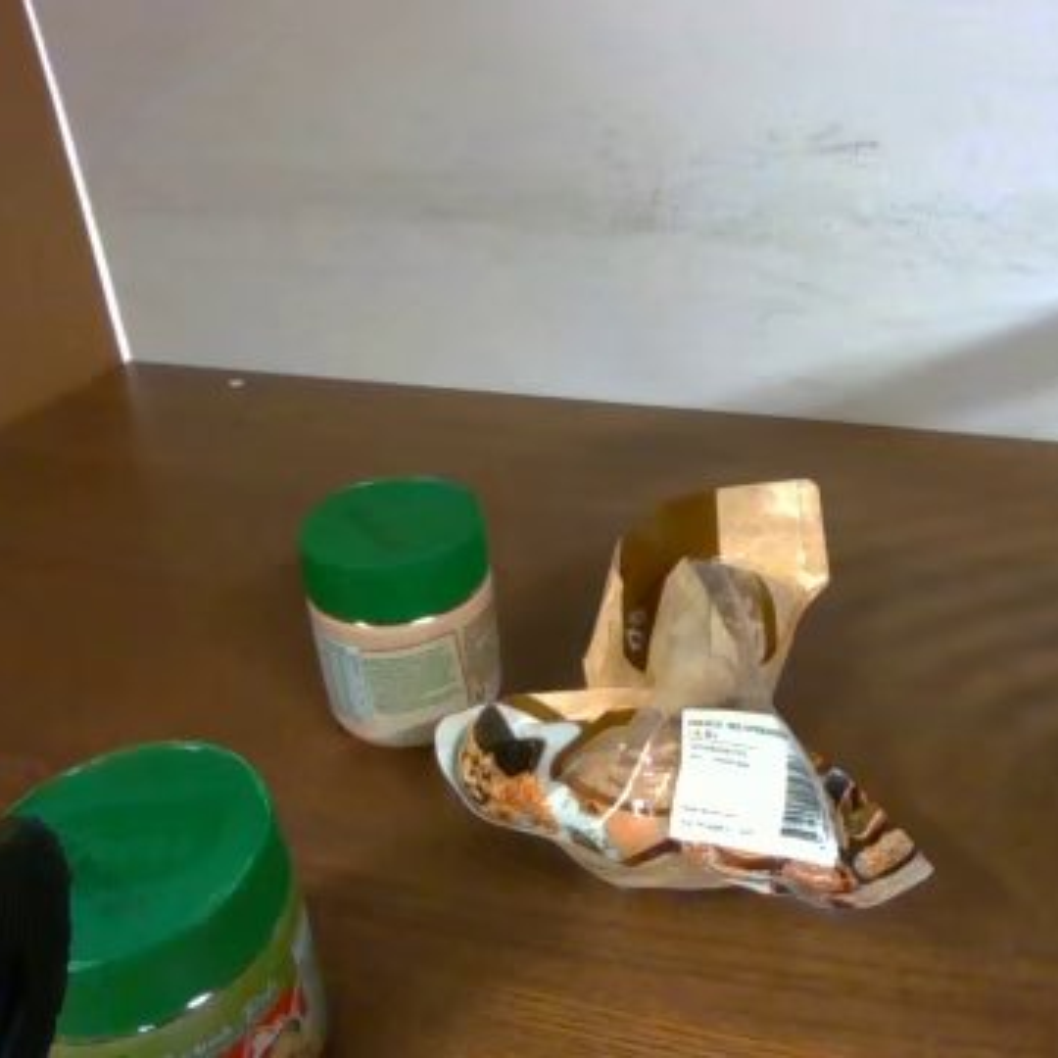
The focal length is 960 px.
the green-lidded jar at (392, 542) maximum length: 10.0 cm
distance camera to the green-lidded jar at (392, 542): 33.4 cm
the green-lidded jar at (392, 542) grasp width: 6.2 cm
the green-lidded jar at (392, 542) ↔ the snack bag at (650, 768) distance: 12.5 cm
